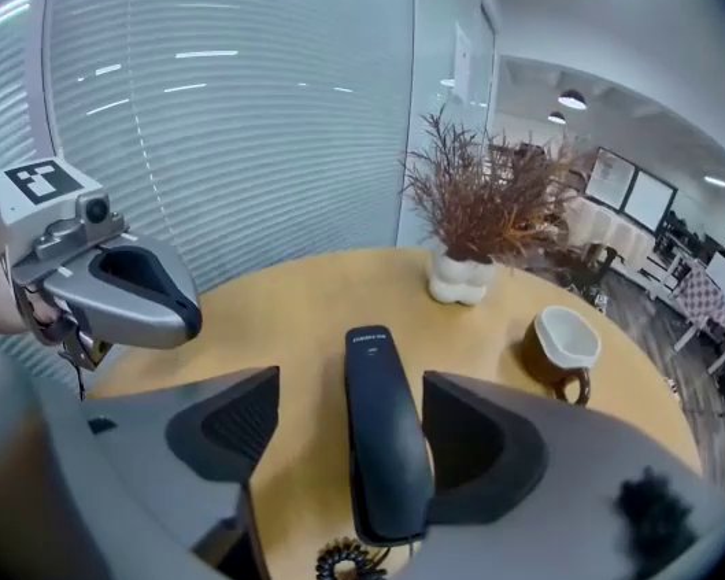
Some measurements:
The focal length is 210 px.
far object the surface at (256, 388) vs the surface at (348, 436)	the surface at (348, 436)
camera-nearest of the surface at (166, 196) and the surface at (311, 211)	the surface at (166, 196)
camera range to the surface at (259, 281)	34.5 centimetres
